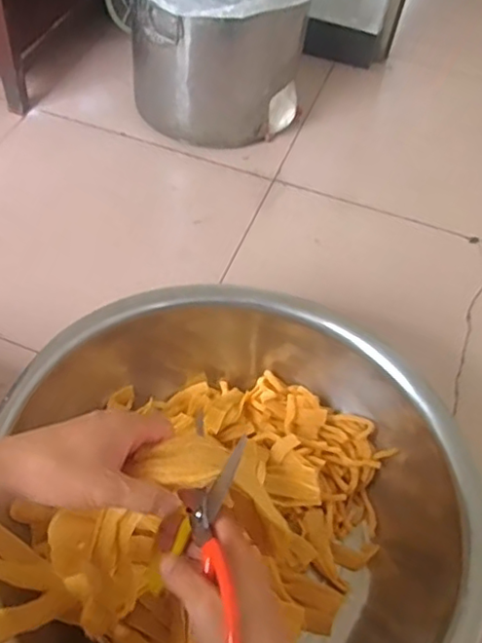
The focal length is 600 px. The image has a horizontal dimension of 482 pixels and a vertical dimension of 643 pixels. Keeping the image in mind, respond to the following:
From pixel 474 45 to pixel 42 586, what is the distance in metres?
1.957

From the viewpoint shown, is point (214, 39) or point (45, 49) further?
point (45, 49)

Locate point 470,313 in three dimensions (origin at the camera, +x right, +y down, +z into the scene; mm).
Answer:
(437, -13, 1215)

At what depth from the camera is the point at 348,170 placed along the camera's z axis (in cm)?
144.6

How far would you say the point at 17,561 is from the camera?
0.677 metres

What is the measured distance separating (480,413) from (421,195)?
0.565 m

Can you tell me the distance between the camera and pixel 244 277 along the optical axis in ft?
3.958

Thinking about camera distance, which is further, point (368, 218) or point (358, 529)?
point (368, 218)

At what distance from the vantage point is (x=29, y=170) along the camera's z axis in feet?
4.265

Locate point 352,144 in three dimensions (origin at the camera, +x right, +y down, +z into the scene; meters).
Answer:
(0.261, -0.421, 1.514)

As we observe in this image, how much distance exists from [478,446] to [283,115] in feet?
2.738

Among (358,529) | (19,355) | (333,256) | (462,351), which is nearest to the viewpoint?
(358,529)

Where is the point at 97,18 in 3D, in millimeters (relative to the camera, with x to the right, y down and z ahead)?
(-378, -791, 1602)

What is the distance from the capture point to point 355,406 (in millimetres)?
997

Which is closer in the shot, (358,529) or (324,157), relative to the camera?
(358,529)

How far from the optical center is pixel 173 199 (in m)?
1.316

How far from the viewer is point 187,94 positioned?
4.318 feet

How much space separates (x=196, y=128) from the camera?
138.7 centimetres

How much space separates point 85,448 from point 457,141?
57.18 inches

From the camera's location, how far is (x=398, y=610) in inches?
31.71

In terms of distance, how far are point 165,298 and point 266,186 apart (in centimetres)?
58.9

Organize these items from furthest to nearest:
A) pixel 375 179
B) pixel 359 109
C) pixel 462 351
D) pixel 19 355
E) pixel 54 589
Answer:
pixel 359 109, pixel 375 179, pixel 462 351, pixel 19 355, pixel 54 589
